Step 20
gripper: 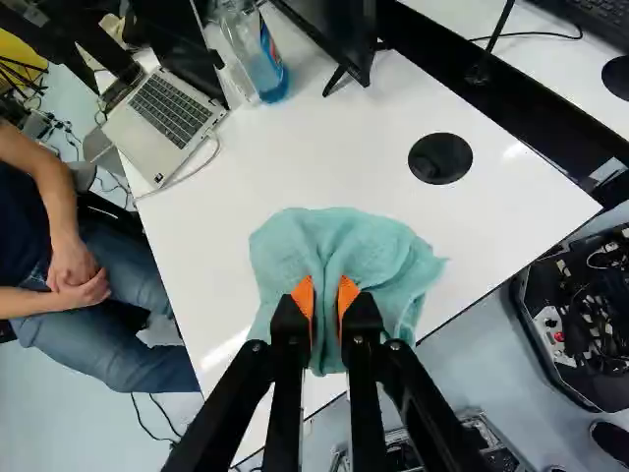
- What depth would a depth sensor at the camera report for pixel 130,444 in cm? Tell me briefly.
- The distance between the lens and pixel 130,444 is 117.4 cm.
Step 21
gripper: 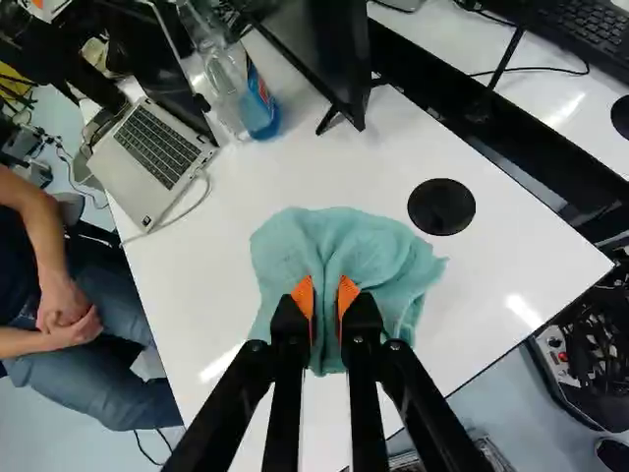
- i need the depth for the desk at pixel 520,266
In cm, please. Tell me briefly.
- The desk at pixel 520,266 sits 28.8 cm from the camera.
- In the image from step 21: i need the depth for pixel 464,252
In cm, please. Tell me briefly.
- The camera is separated from pixel 464,252 by 30.9 cm.
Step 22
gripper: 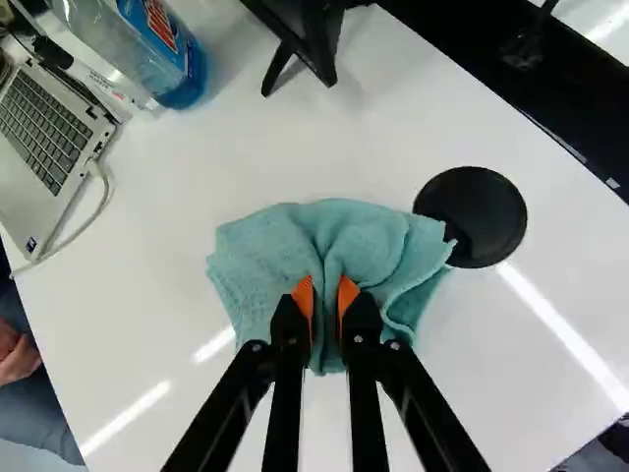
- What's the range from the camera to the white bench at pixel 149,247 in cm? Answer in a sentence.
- Along the camera's viewing axis, the white bench at pixel 149,247 is 26.9 cm out.
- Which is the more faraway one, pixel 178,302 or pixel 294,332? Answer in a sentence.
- Comparing how far pixel 178,302 and pixel 294,332 are from the camera, the farther is pixel 178,302.
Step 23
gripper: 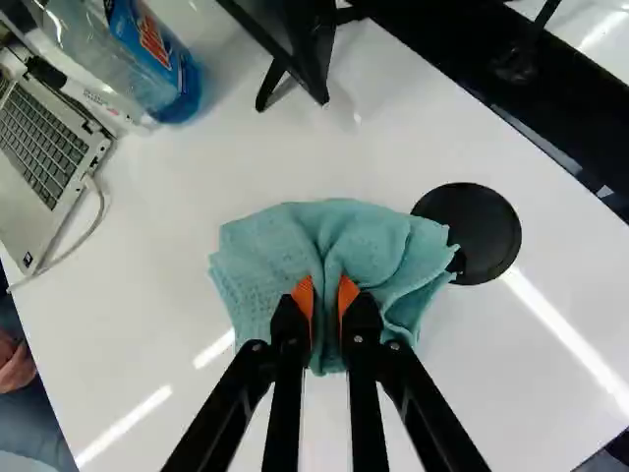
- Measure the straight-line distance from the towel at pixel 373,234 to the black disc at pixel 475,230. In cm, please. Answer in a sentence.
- The straight-line distance between the towel at pixel 373,234 and the black disc at pixel 475,230 is 10.0 cm.
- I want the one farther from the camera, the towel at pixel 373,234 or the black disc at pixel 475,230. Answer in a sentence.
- Of the towel at pixel 373,234 and the black disc at pixel 475,230, the more remote from the camera is the black disc.
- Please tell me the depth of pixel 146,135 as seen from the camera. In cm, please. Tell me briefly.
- Pixel 146,135 lies at roughly 29.4 cm from the camera.
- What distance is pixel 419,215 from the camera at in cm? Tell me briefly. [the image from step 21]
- Along the camera's viewing axis, pixel 419,215 is 33.7 cm out.
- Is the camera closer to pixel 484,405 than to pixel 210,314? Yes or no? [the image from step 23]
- Yes.
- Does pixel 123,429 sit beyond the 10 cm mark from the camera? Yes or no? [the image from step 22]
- Yes.
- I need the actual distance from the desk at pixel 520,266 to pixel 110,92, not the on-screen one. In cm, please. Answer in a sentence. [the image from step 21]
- Taking depth into account, the desk at pixel 520,266 and pixel 110,92 are 96.4 cm apart.
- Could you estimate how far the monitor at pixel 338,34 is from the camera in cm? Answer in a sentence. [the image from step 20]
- The monitor at pixel 338,34 lies at roughly 34.8 cm from the camera.
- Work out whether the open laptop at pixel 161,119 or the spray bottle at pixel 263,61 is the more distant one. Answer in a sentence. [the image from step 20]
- Measured from the camera, the farther of the open laptop at pixel 161,119 and the spray bottle at pixel 263,61 is the open laptop.
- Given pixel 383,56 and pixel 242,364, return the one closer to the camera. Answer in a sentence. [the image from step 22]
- Of pixel 383,56 and pixel 242,364, the one in front from the camera's view is pixel 242,364.
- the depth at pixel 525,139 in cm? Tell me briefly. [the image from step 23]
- Pixel 525,139 sits 19.7 cm from the camera.
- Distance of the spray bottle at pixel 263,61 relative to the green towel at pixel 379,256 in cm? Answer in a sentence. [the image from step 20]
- The distance from the green towel at pixel 379,256 to the spray bottle at pixel 263,61 is 40.6 cm.
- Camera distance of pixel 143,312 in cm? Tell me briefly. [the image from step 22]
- Looking through the camera, pixel 143,312 is about 25.9 cm away.
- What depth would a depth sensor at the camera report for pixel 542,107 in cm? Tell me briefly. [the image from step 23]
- From the lens, pixel 542,107 is about 20.6 cm away.
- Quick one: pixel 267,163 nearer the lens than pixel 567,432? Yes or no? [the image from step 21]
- Yes.
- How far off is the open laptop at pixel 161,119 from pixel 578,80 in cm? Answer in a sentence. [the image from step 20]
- The distance from pixel 578,80 to the open laptop at pixel 161,119 is 76.6 cm.
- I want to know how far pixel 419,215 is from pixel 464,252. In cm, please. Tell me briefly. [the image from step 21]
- Straight-line distance, pixel 419,215 to pixel 464,252: 7.6 cm.
